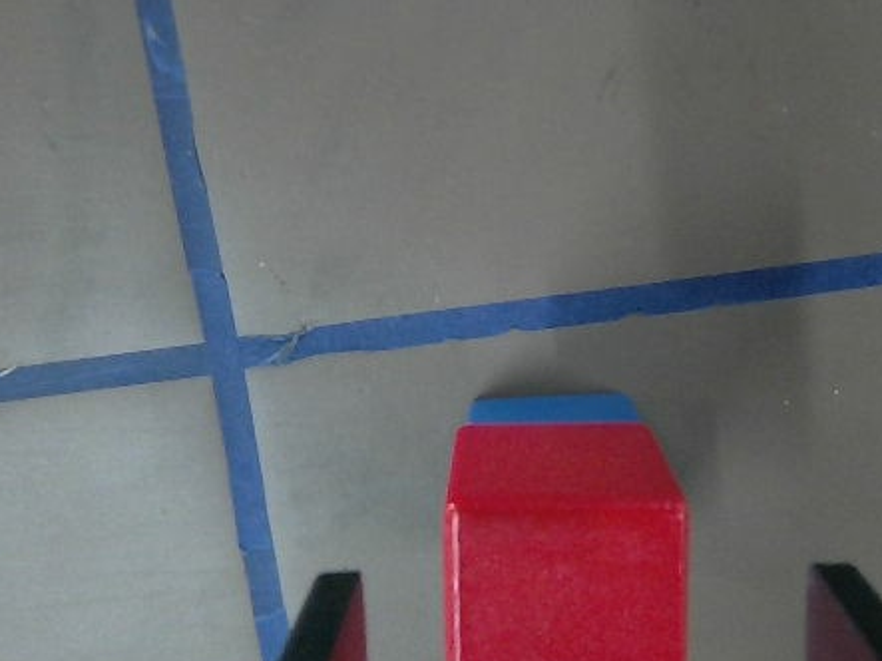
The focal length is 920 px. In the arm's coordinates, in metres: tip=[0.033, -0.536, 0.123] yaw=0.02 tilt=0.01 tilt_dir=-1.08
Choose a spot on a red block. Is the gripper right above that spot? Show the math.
Red block: at (564, 528)
Going straight down, the gripper lands at: (574, 552)
Error right in the picture ≈ -0.002 m
Error up in the picture ≈ 0.005 m
Picture right, in the arm's axes = (cos(yaw), sin(yaw)) = (cos(0.02), sin(0.02)) = (1.000, 0.020)
Picture up, in the arm's axes = (-sin(yaw), cos(yaw)) = (-0.020, 1.000)
Move = error right × picture right + error up × picture up = -0.002 × (1.000, 0.020) + 0.005 × (-0.020, 1.000) = (-0.002, 0.005) m
New position = tip + move = (0.033, -0.536) + (-0.002, 0.005) = (0.031, -0.531) m
Distance to move = √((-0.002)² + 0.005²) = 0.005 m
Lined up (within 0.02 m)? 0.005 < 0.02, so yes
